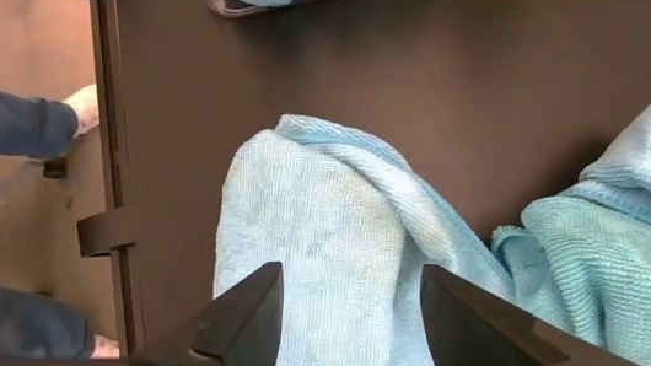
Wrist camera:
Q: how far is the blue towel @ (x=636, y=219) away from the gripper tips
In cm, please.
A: The blue towel @ (x=636, y=219) is 13.2 cm away.
